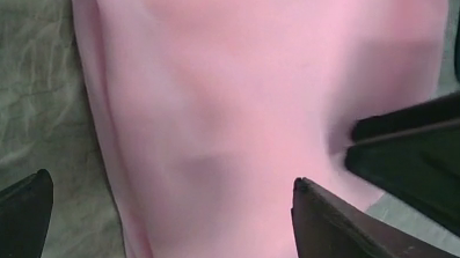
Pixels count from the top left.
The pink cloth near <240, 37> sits 7.8 centimetres from the gripper's fingertips.
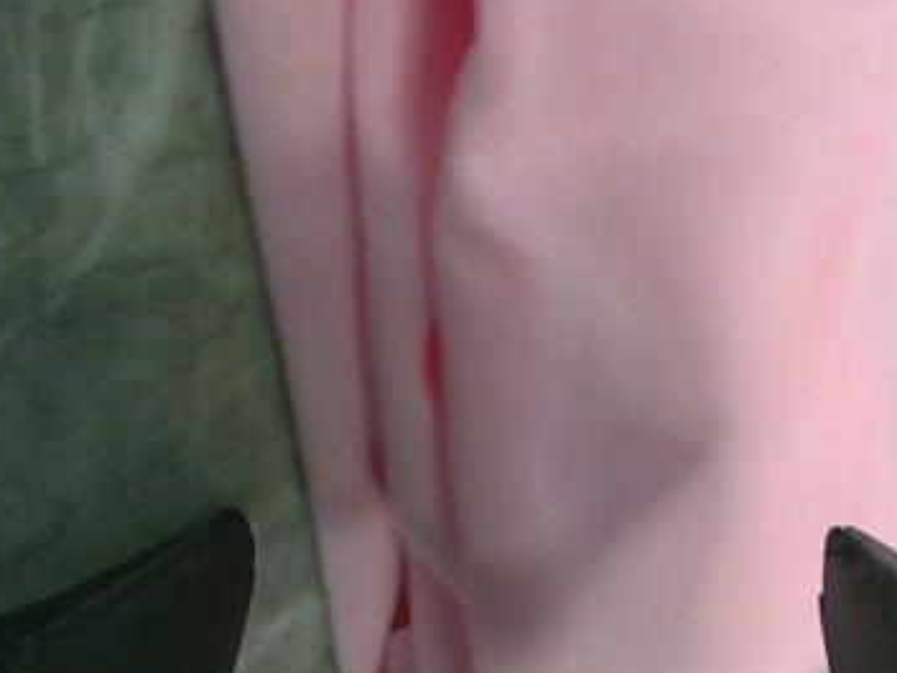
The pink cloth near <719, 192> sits 5.8 centimetres from the gripper's fingertips.
